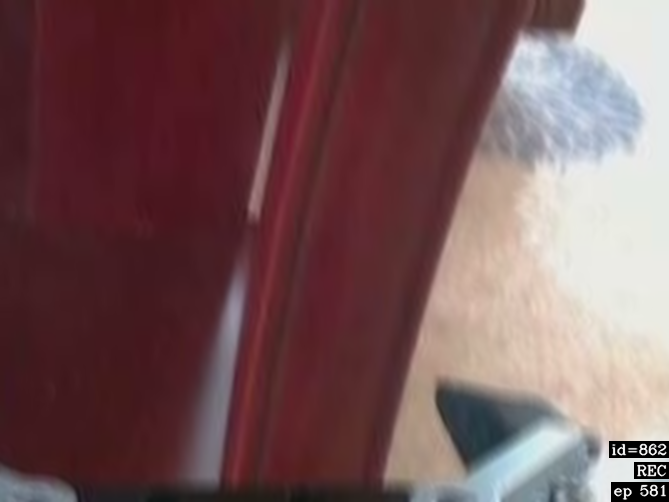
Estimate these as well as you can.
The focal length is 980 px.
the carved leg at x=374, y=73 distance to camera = 340 millimetres
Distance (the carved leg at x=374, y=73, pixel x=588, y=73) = 1123 millimetres
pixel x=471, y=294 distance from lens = 986 millimetres
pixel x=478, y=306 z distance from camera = 976 millimetres
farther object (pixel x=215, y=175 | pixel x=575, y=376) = Pixel x=575, y=376
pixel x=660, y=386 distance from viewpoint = 946 millimetres
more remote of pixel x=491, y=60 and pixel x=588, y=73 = Pixel x=588, y=73
